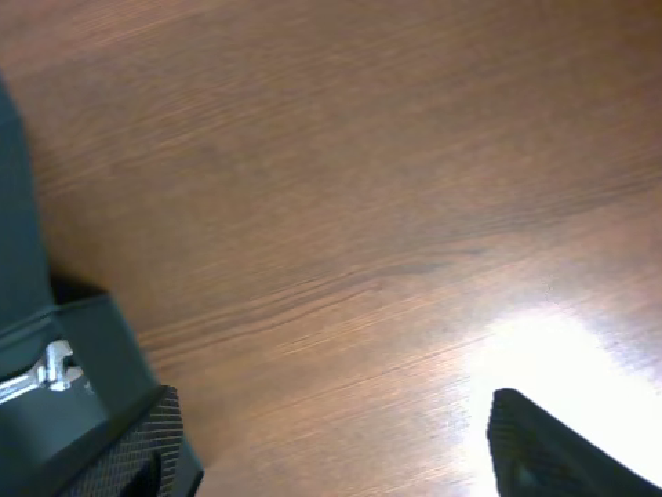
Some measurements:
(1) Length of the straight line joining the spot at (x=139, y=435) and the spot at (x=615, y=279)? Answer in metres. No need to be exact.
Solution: Approximately 0.44 metres.
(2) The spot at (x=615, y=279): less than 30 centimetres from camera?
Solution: no
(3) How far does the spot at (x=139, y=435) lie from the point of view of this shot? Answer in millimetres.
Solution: Close to 76 millimetres.
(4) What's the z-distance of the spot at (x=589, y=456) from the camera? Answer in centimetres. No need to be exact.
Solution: I'd estimate 6 centimetres.
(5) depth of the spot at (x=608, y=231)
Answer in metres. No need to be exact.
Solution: Estimated at 0.40 metres.
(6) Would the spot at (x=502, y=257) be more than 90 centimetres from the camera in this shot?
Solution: no
